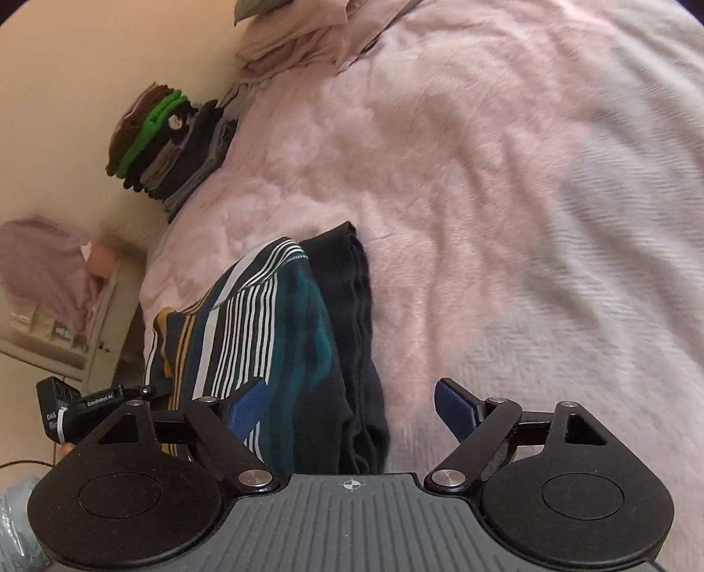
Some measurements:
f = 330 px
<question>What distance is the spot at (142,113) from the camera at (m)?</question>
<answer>Approximately 0.623 m</answer>
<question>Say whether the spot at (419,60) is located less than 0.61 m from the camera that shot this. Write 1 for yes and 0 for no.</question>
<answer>1</answer>
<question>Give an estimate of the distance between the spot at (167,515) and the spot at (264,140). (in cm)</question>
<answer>Approximately 66.1 cm</answer>
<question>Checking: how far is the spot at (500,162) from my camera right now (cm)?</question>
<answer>Approximately 22.4 cm</answer>
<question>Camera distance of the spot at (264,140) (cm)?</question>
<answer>Approximately 57.5 cm</answer>
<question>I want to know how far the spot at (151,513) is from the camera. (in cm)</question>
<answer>Approximately 4.1 cm</answer>
